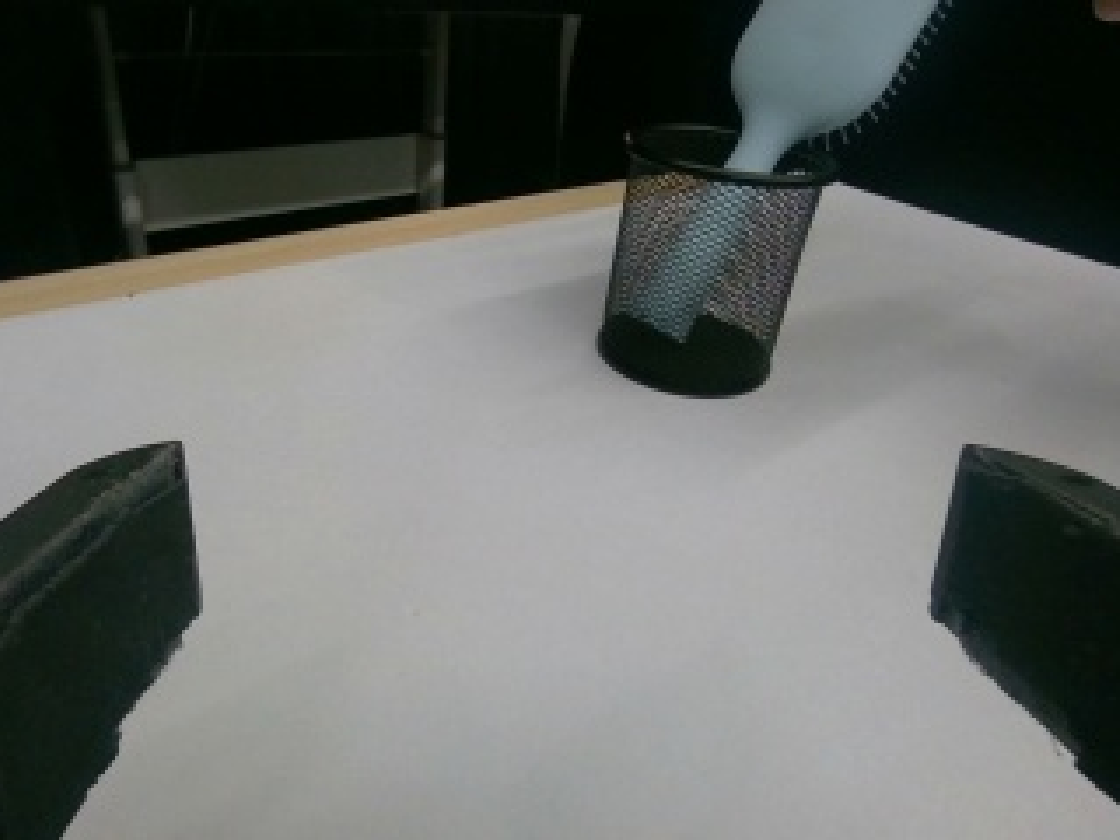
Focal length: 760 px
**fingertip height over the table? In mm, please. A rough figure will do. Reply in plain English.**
The tips are 106 millimeters up.

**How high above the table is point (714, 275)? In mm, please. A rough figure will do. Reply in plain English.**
Its height is 59 millimeters.

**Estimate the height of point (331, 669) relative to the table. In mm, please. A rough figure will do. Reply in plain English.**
Its height is 0 millimeters.

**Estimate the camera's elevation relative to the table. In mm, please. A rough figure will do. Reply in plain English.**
The camera is at 175 millimeters.

